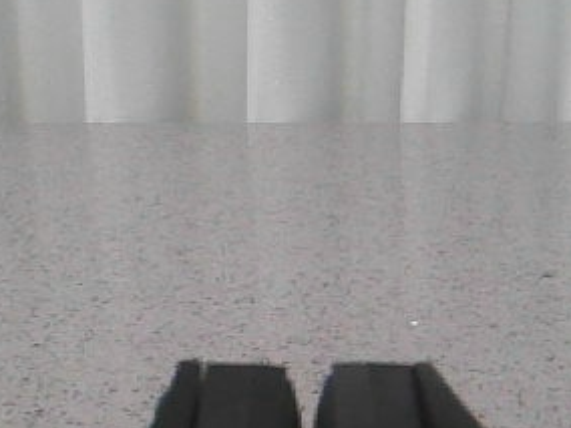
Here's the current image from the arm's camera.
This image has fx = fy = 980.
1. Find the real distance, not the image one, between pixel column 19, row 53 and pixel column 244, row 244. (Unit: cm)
39.8 centimetres
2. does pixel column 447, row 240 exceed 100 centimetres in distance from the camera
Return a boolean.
False
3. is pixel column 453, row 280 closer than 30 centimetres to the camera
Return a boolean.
False
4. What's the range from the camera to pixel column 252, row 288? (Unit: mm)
466 millimetres
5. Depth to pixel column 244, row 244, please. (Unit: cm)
52.6 centimetres
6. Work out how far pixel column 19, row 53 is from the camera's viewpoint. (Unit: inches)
32.8 inches
